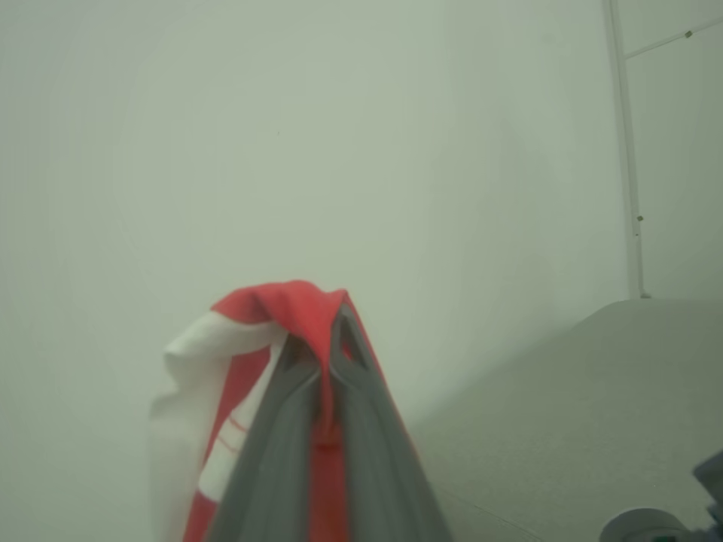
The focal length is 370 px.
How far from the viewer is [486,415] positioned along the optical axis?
0.675 meters

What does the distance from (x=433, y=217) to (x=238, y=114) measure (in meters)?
0.445

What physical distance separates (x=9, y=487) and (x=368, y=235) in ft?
2.141

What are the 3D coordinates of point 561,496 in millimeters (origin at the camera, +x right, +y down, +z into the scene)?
(253, 285, 461)

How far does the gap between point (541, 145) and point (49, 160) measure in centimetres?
105.3

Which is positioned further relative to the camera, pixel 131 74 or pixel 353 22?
pixel 353 22

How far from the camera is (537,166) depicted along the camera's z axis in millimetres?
999

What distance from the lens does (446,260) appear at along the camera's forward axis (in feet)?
2.740

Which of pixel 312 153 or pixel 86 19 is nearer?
pixel 86 19

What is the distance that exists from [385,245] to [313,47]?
374 millimetres

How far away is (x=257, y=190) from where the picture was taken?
0.588 meters

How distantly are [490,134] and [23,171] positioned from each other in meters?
0.886

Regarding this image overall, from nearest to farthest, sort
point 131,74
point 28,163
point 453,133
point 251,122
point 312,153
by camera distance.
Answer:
1. point 28,163
2. point 131,74
3. point 251,122
4. point 312,153
5. point 453,133

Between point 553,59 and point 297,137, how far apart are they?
0.793 metres

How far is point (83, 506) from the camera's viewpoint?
0.437 metres

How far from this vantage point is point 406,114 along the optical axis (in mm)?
762

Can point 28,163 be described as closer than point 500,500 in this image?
Yes

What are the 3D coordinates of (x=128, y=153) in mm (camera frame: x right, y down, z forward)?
(-312, -160, 473)

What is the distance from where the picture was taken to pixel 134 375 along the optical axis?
480mm

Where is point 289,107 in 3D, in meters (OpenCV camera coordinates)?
(-0.119, -0.274, 0.616)

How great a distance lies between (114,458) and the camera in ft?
1.517

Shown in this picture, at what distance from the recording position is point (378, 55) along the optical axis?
71.3cm

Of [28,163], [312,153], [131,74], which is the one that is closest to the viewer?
[28,163]
